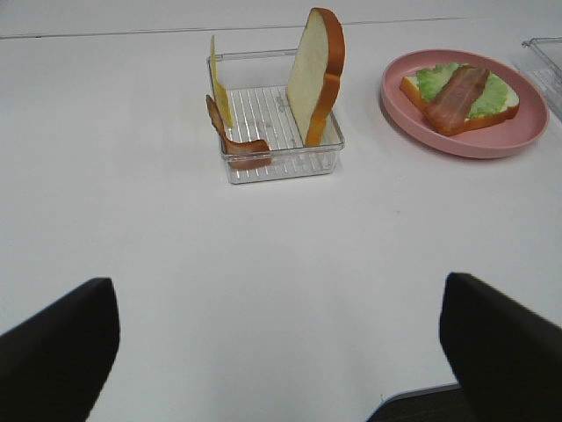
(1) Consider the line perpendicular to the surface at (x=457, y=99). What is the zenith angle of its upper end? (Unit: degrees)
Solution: 5°
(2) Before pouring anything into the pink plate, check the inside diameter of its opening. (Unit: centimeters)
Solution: 19 centimetres
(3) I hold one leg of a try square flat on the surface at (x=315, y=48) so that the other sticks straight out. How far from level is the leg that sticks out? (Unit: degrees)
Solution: 8°
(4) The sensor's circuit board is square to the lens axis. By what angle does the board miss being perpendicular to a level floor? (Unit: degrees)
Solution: 52°
